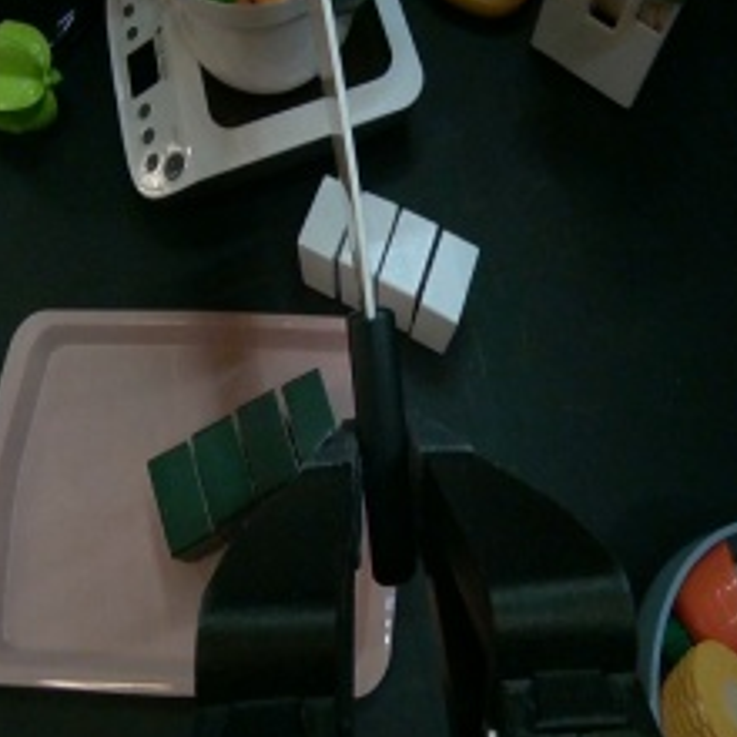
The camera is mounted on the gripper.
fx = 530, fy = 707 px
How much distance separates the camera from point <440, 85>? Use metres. 0.373 m
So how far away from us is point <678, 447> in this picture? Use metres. 0.301 m
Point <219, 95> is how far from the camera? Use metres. 0.317 m
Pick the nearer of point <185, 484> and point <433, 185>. point <185, 484>
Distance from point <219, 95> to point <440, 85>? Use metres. 0.154 m
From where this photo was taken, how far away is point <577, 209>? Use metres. 0.345 m
